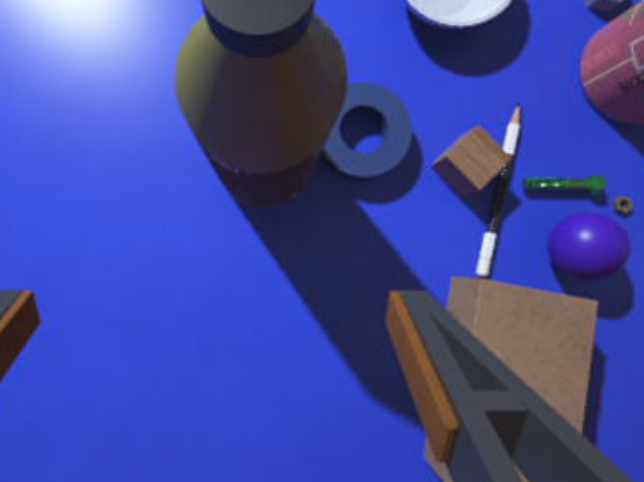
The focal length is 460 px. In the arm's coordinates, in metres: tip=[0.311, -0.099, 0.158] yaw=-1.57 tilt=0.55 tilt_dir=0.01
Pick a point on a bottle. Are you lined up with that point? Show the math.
Bottle: at (260, 94)
Where the gripper would land: (251, 274)
Error right in the picture ≈ 0.008 m
Error up in the picture ≈ 0.060 m
Picture right, in the arm's axes = (cos(yaw), sin(yaw)) = (cos(-1.57), sin(-1.57)) = (0.001, -1.000)
Picture up, in the arm's axes = (-sin(yaw), cos(yaw)) = (1.000, 0.001)
Move = error right × picture right + error up × picture up = 0.008 × (0.001, -1.000) + 0.060 × (1.000, 0.001) = (0.060, -0.008) m
Target = tip + move = (0.311, -0.099) + (0.060, -0.008) = (0.371, -0.107) m
Distance to move = √(0.060² + (-0.008)²) = 0.061 m
Lined up (within 0.02 m)? 0.061 ≥ 0.02, so no
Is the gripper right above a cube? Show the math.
Cube: at (471, 161)
Where the gripper would land: (251, 274)
Error right in the picture ≈ 0.137 m
Error up in the picture ≈ 0.072 m
Picture right, in the arm's axes = (cos(yaw), sin(yaw)) = (cos(-1.57), sin(-1.57)) = (0.001, -1.000)
Picture up, in the arm's axes = (-sin(yaw), cos(yaw)) = (1.000, 0.001)
Move = error right × picture right + error up × picture up = 0.137 × (0.001, -1.000) + 0.072 × (1.000, 0.001) = (0.072, -0.137) m
Target = tip + move = (0.311, -0.099) + (0.072, -0.137) = (0.383, -0.236) m
Distance to move = √(0.072² + (-0.137)²) = 0.155 m
Lined up (within 0.02 m)? 0.155 ≥ 0.02, so no
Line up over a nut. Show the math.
Nut: at (617, 204)
Where the gripper would land: (251, 274)
Error right in the picture ≈ 0.245 m
Error up in the picture ≈ 0.048 m
Picture right, in the arm's axes = (cos(yaw), sin(yaw)) = (cos(-1.57), sin(-1.57)) = (0.001, -1.000)
Picture up, in the arm's axes = (-sin(yaw), cos(yaw)) = (1.000, 0.001)
Move = error right × picture right + error up × picture up = 0.245 × (0.001, -1.000) + 0.048 × (1.000, 0.001) = (0.048, -0.245) m
Target = tip + move = (0.311, -0.099) + (0.048, -0.245) = (0.359, -0.344) m
Distance to move = √(0.048² + (-0.245)²) = 0.250 m
Lined up already (within 0.02 m)? 0.250 ≥ 0.02, so no
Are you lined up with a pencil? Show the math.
Pencil: at (498, 197)
Where the gripper would land: (251, 274)
Error right in the picture ≈ 0.164 m
Error up in the picture ≈ 0.052 m
Picture right, in the arm's axes = (cos(yaw), sin(yaw)) = (cos(-1.57), sin(-1.57)) = (0.001, -1.000)
Picture up, in the arm's axes = (-sin(yaw), cos(yaw)) = (1.000, 0.001)
Move = error right × picture right + error up × picture up = 0.164 × (0.001, -1.000) + 0.052 × (1.000, 0.001) = (0.052, -0.164) m
Target = tip + move = (0.311, -0.099) + (0.052, -0.164) = (0.363, -0.263) m
Distance to move = √(0.052² + (-0.164)²) = 0.172 m
Lined up (within 0.02 m)? 0.172 ≥ 0.02, so no
